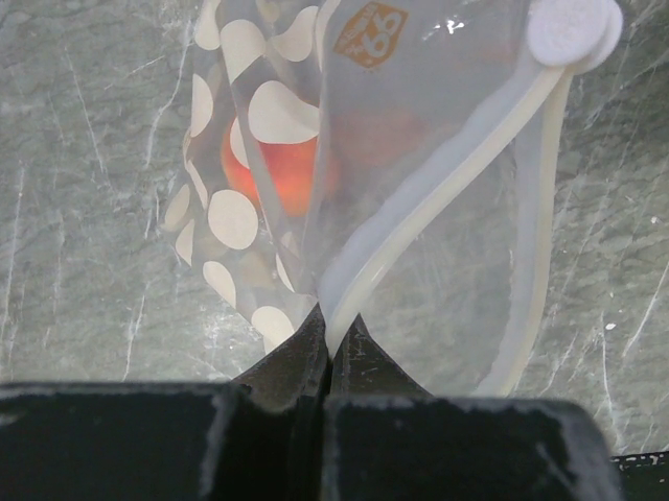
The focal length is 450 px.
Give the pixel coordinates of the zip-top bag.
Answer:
[408, 156]

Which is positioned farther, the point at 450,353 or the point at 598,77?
the point at 450,353

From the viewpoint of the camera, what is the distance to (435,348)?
1.252 ft

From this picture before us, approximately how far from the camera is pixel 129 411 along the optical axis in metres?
0.034

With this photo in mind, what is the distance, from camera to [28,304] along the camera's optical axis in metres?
0.383

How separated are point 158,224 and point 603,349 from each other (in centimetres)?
38.7

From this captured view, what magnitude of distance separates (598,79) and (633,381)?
26.1cm

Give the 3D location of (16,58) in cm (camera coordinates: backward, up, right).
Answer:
(-33.5, 13.8, -22.9)

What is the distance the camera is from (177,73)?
0.334m

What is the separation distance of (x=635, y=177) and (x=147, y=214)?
384 millimetres

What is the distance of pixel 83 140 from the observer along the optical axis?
0.348 metres

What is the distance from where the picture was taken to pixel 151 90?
337mm

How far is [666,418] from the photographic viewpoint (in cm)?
39.3

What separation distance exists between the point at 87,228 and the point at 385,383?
35.4 centimetres

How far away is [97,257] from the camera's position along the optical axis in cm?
37.1

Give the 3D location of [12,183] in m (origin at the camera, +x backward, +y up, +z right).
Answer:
(-0.358, 0.052, -0.248)

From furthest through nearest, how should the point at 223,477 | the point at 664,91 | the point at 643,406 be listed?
the point at 643,406 > the point at 664,91 > the point at 223,477

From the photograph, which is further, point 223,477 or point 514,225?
point 514,225
